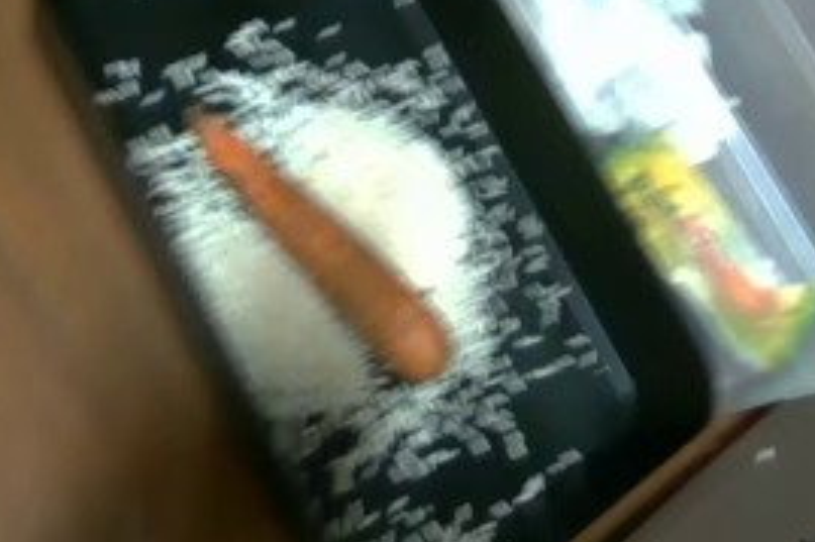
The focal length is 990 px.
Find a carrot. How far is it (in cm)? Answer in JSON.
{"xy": [371, 298], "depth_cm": 35.3}
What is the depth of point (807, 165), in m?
0.47
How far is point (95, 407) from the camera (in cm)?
32.2
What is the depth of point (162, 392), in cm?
33.3
